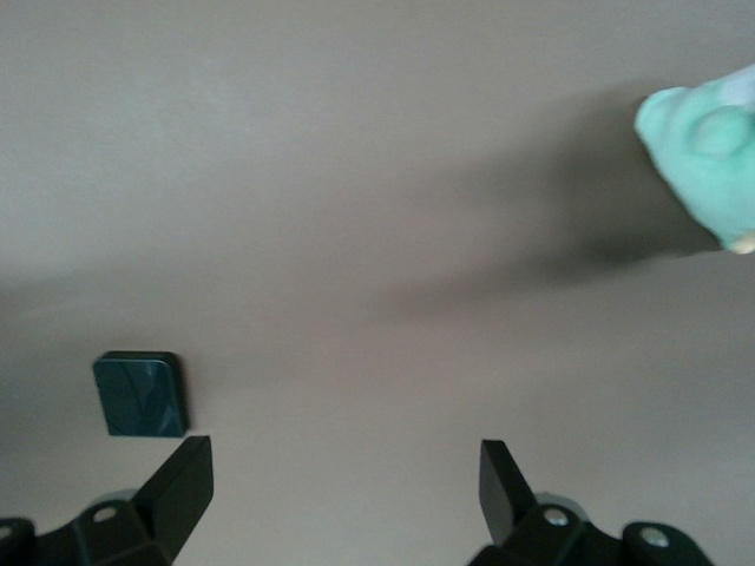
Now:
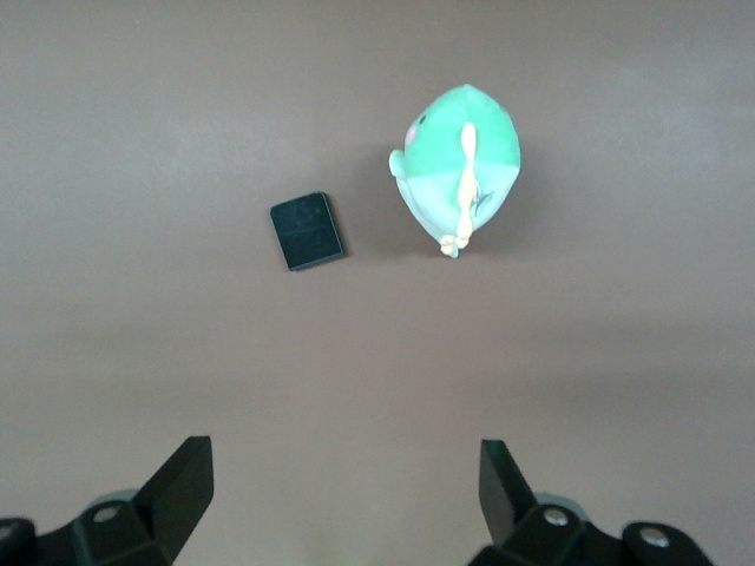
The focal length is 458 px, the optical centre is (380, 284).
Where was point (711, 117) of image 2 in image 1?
out of view
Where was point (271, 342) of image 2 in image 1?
[456, 415]
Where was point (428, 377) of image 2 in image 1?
[689, 420]
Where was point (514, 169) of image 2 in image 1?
out of view
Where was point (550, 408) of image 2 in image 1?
out of view
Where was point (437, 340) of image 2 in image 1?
[701, 370]
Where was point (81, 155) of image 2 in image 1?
[116, 209]
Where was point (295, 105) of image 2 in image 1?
[448, 55]
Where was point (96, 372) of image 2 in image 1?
[216, 491]
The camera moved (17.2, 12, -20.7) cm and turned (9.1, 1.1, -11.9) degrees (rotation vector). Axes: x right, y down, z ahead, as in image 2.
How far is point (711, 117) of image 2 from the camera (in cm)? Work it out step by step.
In image 1: out of view, so can't triangulate
Estimated depth ≈ 51.7 cm
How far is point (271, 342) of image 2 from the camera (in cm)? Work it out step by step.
In image 1: (456, 415)
Lens distortion: small
Without the rotation = (456, 415) rotated by (-9.1, -1.1, 11.9) degrees = (413, 510)
Shift in y = 510 − 342 = 168 px
Pixels from centre = 510 − 284 = 226 px
Depth = (focal length × move down − pixels from centre × move ahead) / shift = (458 × 12 − 226 × (-20.7)) / 168 = (5496 − (-4678.2)) / 168 = 10174.2 / 168 = 60.6 cm
